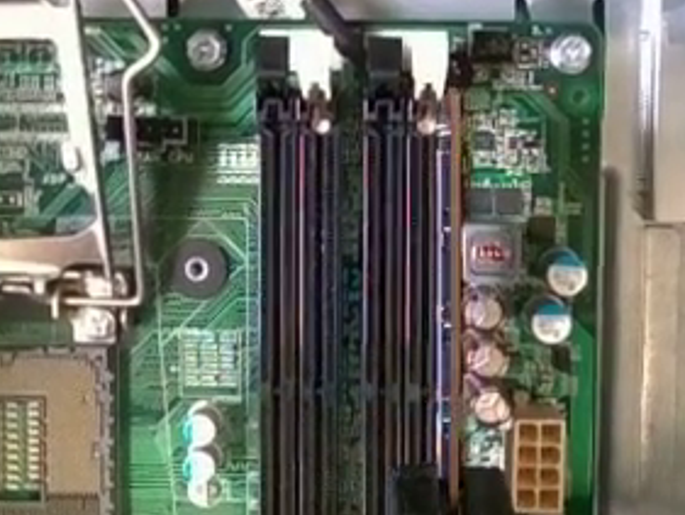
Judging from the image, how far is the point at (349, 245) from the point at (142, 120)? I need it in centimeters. 4.7 centimeters
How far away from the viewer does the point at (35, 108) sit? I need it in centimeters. 19.3 centimeters
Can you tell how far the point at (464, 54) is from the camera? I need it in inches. 7.3 inches
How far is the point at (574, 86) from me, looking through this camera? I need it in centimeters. 18.9 centimeters
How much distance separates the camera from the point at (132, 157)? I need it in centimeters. 17.8 centimeters
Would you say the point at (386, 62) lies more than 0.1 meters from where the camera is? yes
